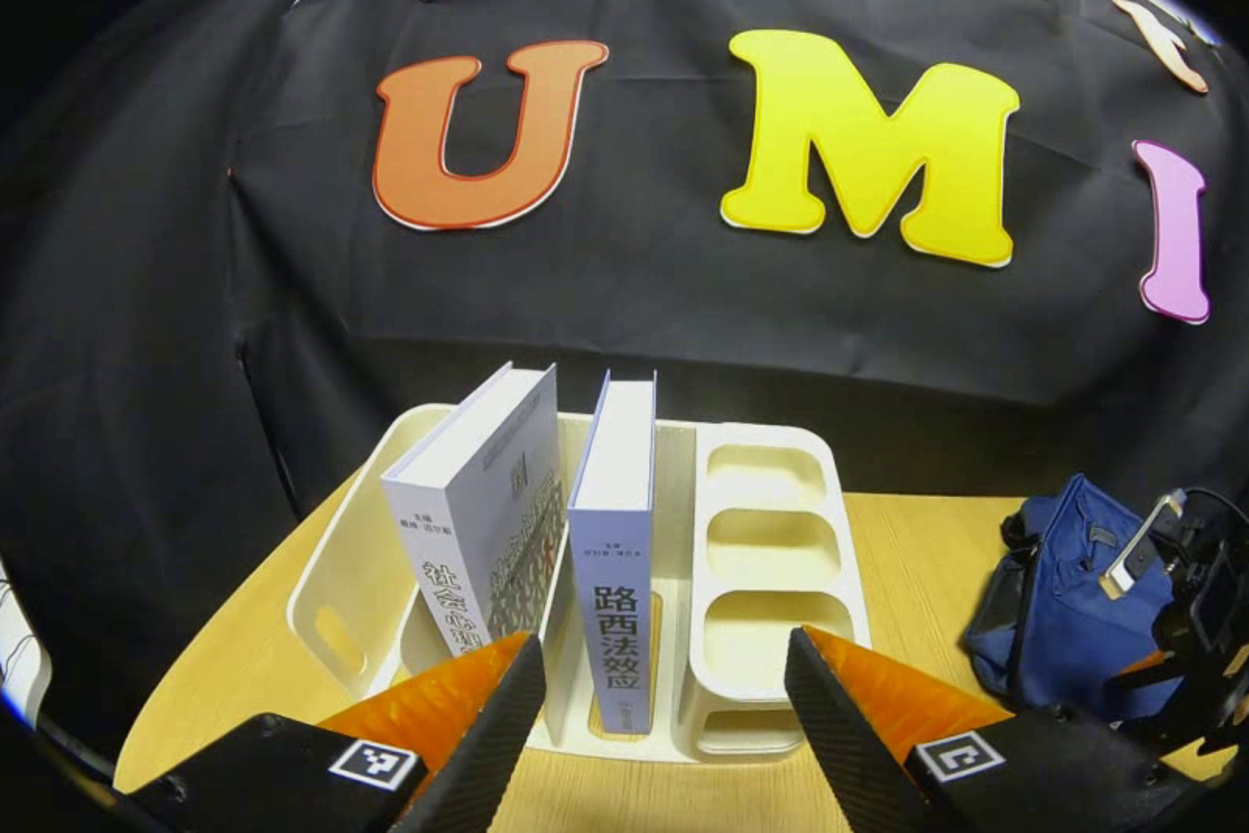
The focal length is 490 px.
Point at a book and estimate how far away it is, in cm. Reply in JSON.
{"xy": [615, 475], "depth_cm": 18.5}
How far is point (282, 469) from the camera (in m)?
0.596
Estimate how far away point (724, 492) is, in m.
0.296
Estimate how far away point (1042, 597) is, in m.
0.321
